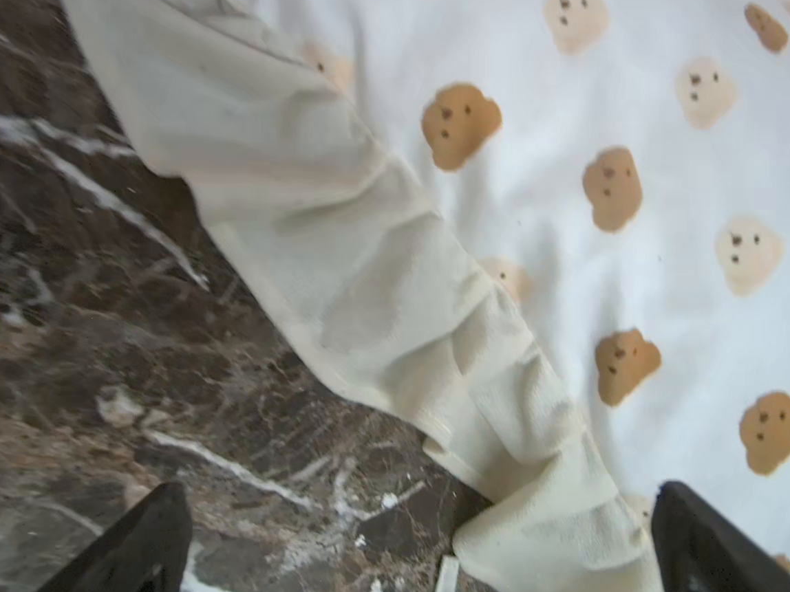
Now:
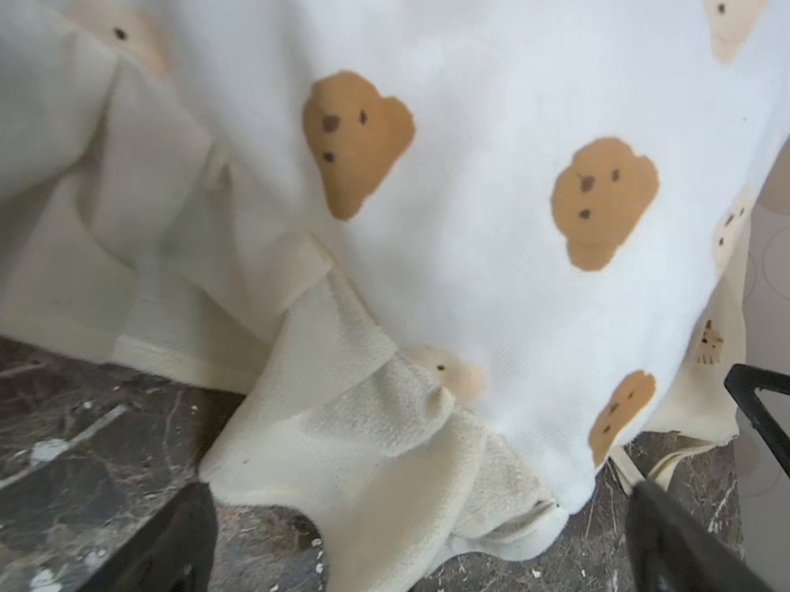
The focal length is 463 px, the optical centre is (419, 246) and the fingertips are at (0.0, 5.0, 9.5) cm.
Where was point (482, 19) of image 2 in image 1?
[711, 313]
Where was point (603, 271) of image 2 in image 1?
[768, 476]
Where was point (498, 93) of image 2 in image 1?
[715, 353]
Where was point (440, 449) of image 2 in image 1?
[631, 573]
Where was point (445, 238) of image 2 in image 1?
[669, 432]
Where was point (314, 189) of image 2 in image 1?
[592, 383]
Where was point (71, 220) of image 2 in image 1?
[454, 369]
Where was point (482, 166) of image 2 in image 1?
[700, 393]
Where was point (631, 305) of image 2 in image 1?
[783, 504]
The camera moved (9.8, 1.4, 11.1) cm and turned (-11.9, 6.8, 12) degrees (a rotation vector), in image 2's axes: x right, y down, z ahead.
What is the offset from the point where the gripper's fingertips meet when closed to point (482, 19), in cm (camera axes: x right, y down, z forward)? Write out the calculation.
Same point in image 1: (711, 313)
Lens distortion: small
Corrected for the turn = (711, 313) rotated by (11.9, -6.8, -12) degrees = (638, 163)
Shift in x = 638 - 482 = 156 px
Pixels from centre = 638 - 419 = 219 px
Depth = (focal length * move right - pixels from centre * move ahead) / shift = (463 * 9.8 - 219 * 11.1) / 156 = (4537.4 - 2430.9) / 156 = 2106.5 / 156 = 13.5 cm
Right of the camera: about 1.9 cm
Down from the camera: about -6.2 cm
From the fingertips = (right, down, depth) - fingertips = (1.9, -6.2, 13.5) - (0.0, 5.0, 9.5) = (1.9, -11.2, 4.0) cm
Between the fingers? no
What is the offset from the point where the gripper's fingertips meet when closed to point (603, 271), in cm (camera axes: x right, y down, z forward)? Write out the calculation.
Same point in image 1: (768, 476)
Lens distortion: small
Corrected for the turn = (768, 476) rotated by (11.9, -6.8, -12) degrees = (697, 294)
Shift in x = 697 - 603 = 94 px
Pixels from centre = 697 - 419 = 278 px
Depth = (focal length * move right - pixels from centre * move ahead) / shift = (463 * 9.8 - 278 * 11.1) / 94 = (4537.4 - 3085.8) / 94 = 1451.6 / 94 = 15.4 cm
Right of the camera = (x - centre x) * depth / focal length = (603 - 419) * 15.4 / 463 = 6.1 cm
Down from the camera = (y - centre y) * depth / focal length = (271 - 246) * 15.4 / 463 = 0.8 cm
From the fingertips = (right, down, depth) - fingertips = (6.1, 0.8, 15.4) - (0.0, 5.0, 9.5) = (6.1, -4.2, 5.9) cm
Between the fingers? no
